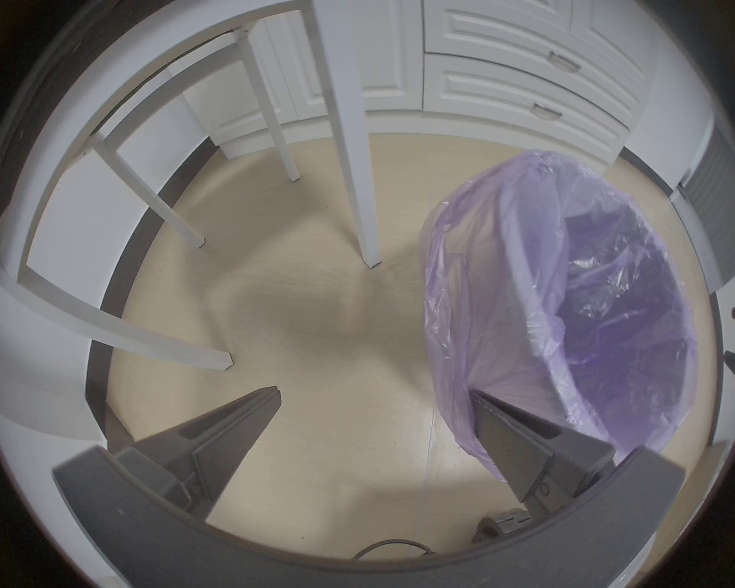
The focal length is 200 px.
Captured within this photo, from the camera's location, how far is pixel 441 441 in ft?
0.774

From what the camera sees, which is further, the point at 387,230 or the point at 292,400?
the point at 387,230

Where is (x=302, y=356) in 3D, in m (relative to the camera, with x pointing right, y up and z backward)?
(-0.105, -0.101, -0.308)

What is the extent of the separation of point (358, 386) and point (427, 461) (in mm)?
152

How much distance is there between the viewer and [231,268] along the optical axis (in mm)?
401

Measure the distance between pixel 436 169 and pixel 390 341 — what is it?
45.6 centimetres

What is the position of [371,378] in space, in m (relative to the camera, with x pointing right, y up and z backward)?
(0.007, -0.125, -0.284)

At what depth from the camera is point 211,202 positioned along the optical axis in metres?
0.534

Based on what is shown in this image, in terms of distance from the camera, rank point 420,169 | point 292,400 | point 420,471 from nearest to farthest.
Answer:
point 420,471 → point 292,400 → point 420,169

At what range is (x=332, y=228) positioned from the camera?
405mm

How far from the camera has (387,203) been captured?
0.419m

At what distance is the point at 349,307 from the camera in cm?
33.2

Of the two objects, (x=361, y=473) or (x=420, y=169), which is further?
(x=420, y=169)

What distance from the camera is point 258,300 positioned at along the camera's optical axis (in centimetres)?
35.9

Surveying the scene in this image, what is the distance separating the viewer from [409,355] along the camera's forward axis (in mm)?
291

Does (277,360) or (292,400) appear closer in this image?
(292,400)

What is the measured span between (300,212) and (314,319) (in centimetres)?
26.9

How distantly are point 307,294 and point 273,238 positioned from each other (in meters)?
0.179

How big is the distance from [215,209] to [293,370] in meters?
0.578

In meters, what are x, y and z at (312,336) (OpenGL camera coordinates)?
(-0.090, -0.069, -0.320)

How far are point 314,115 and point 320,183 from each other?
29.6cm

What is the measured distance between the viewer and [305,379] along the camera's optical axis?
29.3 centimetres

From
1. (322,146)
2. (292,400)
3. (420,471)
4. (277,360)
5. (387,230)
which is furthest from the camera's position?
(322,146)
